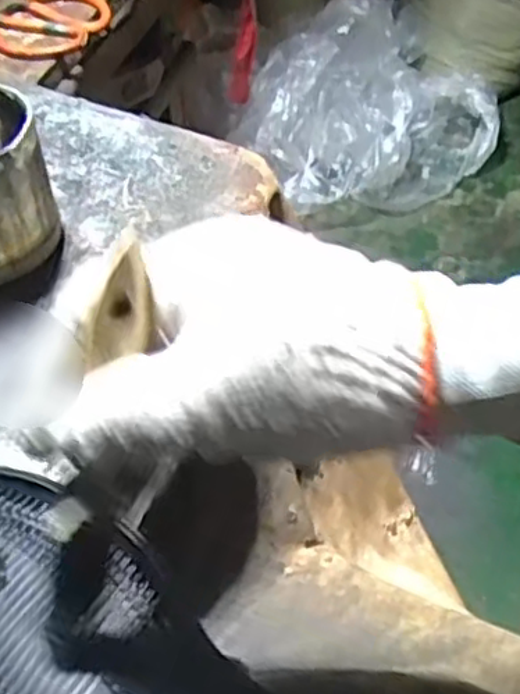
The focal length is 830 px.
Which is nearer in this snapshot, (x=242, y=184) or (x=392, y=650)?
(x=392, y=650)

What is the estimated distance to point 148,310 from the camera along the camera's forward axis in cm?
26.1

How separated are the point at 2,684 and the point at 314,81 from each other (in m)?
1.07

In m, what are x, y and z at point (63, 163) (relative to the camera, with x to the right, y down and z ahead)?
(-0.134, -0.125, 0.560)

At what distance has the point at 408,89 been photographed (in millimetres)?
1361

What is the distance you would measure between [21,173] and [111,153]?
0.12m

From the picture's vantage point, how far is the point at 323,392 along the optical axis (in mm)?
240

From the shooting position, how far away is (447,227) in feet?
4.25

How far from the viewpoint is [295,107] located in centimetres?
123.7

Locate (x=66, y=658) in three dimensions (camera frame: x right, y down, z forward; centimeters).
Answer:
(-7.3, 11.6, 32.2)

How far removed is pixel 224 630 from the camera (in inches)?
18.81

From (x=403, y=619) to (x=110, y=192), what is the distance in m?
0.31

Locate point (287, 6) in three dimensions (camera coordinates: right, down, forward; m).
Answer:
(0.049, -0.622, 1.476)

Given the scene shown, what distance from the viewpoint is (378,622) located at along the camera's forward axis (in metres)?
0.46

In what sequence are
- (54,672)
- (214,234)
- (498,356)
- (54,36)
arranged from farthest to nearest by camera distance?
(54,36) → (54,672) → (214,234) → (498,356)

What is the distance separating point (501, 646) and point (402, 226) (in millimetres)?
963

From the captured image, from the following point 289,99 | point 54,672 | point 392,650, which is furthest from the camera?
point 289,99

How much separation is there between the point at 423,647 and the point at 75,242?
0.30 meters

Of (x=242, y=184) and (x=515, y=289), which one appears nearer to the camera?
(x=515, y=289)

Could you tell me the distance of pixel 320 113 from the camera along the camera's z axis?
1.24 m

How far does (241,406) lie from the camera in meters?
0.24

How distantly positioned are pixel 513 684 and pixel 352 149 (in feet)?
3.19
